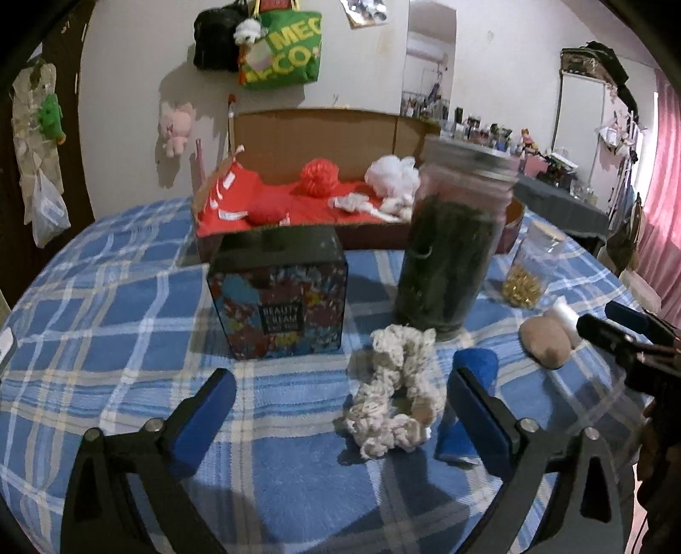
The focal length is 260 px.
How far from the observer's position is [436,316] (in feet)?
0.526

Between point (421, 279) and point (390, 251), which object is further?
point (390, 251)

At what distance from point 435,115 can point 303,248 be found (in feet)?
4.757

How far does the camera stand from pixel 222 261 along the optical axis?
0.116 m

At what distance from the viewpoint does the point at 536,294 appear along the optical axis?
19.8cm

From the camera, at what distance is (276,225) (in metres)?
0.281

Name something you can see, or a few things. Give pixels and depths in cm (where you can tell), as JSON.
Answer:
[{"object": "printed box", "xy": [279, 298], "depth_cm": 12.7}, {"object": "tall jar", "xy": [451, 247], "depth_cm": 13.2}, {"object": "table", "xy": [107, 307]}, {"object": "knitted scrunchie", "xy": [394, 399], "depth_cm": 13.6}, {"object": "small jar", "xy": [530, 273], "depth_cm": 19.0}, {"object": "cardboard tray", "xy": [324, 128], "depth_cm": 37.5}]

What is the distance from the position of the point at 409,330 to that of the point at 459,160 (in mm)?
97

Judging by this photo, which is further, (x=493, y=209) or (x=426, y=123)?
(x=426, y=123)

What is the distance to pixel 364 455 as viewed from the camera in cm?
9.8

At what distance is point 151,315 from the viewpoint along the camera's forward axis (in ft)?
0.544

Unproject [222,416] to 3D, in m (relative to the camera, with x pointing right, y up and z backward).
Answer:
(-0.047, -0.048, -0.089)

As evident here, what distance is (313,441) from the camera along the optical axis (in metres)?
0.114

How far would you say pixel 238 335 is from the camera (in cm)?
13.7

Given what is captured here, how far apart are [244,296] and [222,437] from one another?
7.4 cm

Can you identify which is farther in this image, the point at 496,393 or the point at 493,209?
the point at 496,393

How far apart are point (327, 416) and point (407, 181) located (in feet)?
1.168

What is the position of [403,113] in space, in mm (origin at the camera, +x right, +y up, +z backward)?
(316, 928, -1073)
